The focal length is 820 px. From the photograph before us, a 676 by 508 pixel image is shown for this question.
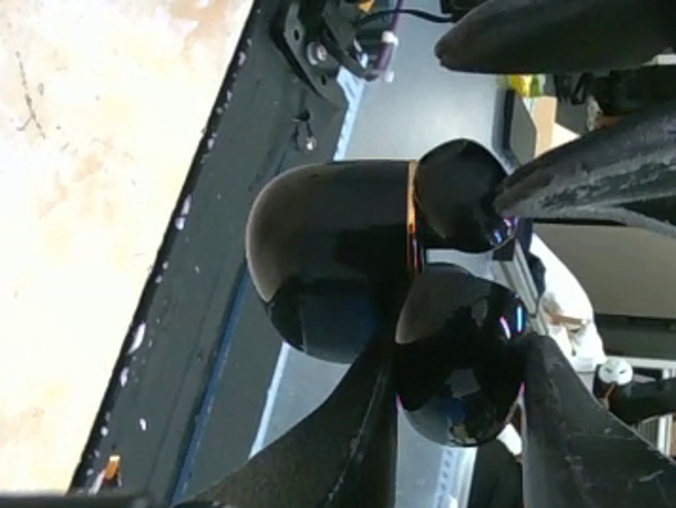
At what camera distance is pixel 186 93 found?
40.4 cm

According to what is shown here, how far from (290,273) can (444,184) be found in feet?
0.093

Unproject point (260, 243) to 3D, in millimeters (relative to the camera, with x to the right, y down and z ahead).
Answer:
(-12, -2, 137)

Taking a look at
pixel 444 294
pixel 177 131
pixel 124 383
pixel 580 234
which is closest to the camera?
pixel 444 294

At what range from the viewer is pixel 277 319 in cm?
14.1

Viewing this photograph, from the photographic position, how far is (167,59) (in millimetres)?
391

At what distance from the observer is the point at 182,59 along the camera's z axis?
40.1cm

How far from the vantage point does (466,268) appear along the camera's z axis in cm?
13.3

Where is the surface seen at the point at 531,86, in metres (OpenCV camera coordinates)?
(0.232, -0.201, 0.959)

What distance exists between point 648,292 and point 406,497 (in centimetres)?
395.0

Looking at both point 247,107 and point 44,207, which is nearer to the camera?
point 44,207

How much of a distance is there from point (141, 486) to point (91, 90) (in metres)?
0.175

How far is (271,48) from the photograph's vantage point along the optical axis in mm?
468

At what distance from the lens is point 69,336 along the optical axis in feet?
1.130

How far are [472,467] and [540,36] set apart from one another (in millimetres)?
775

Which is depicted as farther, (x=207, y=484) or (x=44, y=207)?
(x=207, y=484)

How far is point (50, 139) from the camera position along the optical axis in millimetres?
329

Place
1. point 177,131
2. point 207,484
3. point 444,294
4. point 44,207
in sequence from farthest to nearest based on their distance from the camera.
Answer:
point 207,484 > point 177,131 > point 44,207 > point 444,294

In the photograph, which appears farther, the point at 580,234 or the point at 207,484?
the point at 580,234

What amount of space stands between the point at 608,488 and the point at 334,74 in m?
0.466

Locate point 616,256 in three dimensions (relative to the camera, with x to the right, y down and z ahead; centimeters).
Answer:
(149.8, 1.5, 423.8)

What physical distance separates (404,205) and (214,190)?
307mm

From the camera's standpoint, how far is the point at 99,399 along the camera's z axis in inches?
14.22
